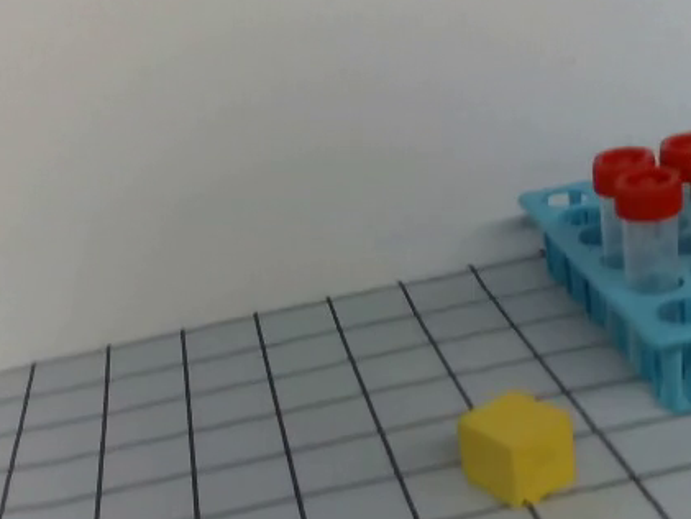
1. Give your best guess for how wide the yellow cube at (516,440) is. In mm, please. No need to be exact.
52 mm
